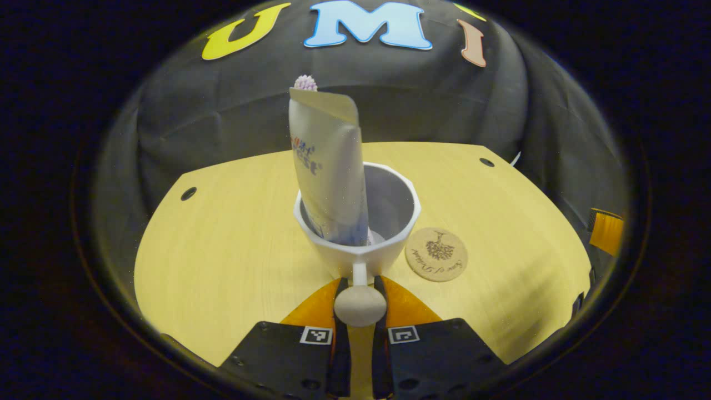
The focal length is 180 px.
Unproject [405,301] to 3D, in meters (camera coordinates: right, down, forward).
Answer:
(0.028, 0.063, 0.086)

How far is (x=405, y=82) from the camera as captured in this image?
0.402m

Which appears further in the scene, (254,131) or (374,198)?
(254,131)

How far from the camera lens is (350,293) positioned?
0.087 meters

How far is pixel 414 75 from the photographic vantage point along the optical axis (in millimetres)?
380

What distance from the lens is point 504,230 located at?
22.9cm

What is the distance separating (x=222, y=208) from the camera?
26.7 centimetres

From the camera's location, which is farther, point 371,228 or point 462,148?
point 462,148

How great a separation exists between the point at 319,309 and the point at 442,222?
228 millimetres

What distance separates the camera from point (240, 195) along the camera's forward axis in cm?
29.5

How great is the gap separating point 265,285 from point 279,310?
41 mm

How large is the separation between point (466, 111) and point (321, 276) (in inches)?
27.70

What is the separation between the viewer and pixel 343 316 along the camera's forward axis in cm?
7.4

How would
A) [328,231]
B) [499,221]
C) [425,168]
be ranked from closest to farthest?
[328,231] → [499,221] → [425,168]

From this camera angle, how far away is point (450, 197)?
291 mm

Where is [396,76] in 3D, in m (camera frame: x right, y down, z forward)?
(0.121, -0.437, 0.385)

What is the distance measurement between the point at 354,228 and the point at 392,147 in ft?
1.275

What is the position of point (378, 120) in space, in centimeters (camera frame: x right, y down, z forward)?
(7.1, -30.7, 50.1)

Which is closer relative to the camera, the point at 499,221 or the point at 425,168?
the point at 499,221

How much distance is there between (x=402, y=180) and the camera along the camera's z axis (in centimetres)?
13.3

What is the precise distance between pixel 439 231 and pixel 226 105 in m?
0.679

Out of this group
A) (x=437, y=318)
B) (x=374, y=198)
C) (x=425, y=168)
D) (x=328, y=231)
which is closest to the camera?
(x=437, y=318)

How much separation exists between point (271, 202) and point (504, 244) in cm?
40.3
